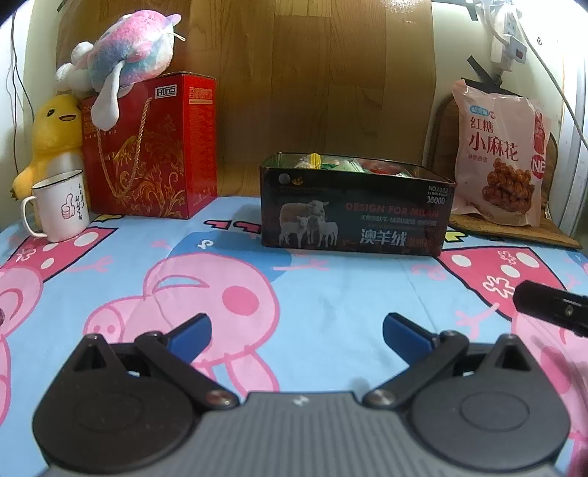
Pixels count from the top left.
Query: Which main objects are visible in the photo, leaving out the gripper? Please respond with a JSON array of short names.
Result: ["pastel plush toy", "yellow plush toy", "white mug", "red box", "black open-topped box", "snack bag", "patterned cloth", "wooden panel", "white cable"]
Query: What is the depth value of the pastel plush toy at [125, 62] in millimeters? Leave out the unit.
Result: 229
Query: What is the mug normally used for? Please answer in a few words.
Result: Holding drinks
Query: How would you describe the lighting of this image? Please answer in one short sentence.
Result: The scene is brightly and fairly evenly lit.
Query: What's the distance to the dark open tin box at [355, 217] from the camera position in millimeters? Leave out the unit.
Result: 259
